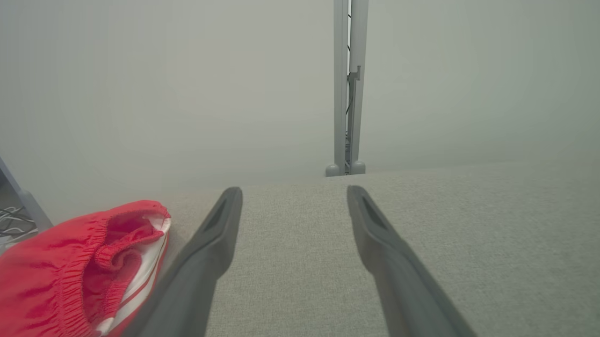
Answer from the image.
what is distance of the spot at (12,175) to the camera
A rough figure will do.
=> About 30 in
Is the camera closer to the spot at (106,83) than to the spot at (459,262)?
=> No
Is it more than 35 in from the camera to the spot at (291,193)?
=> No
